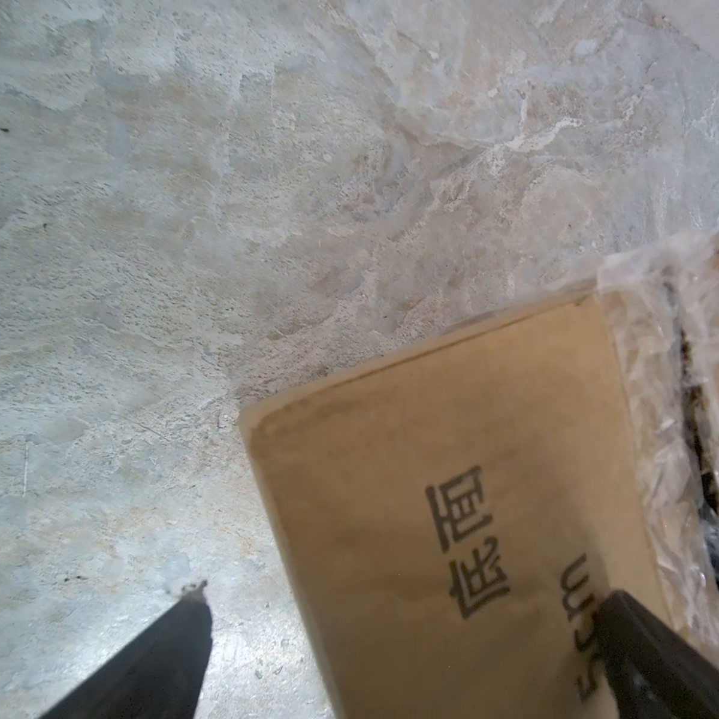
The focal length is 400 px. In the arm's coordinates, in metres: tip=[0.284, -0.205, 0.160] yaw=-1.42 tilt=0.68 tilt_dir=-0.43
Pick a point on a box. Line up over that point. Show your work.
Box: at (548, 513)
Spot straight below the gripper: (400, 614)
Gap right in the image ≈ 0.020 m
Gap up in the image ≈ 0.025 m
Image right, in the arm's axes = (cos(yaw), sin(yaw)) = (cos(-1.42), sin(-1.42)) = (0.150, -0.989)
Image up, in the arm's axes = (-sin(yaw), cos(yaw)) = (0.989, 0.150)
Move = gap right * image right + gap up * image up = 0.020 * (0.150, -0.989) + 0.025 * (0.989, 0.150) = (0.028, -0.016) m
Target = tip + move = (0.284, -0.205) + (0.028, -0.016) = (0.312, -0.221) m
Length of the move = sqrt(0.028^2 + (-0.016)^2) = 0.032 m
Lined up already (within 0.02 m)? 0.032 >= 0.02, so no
